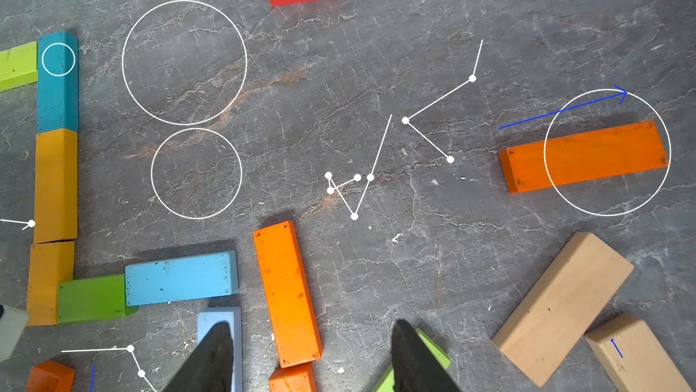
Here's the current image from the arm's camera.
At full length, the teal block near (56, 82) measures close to 8.8 cm.
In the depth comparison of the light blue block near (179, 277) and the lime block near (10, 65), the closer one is the light blue block.
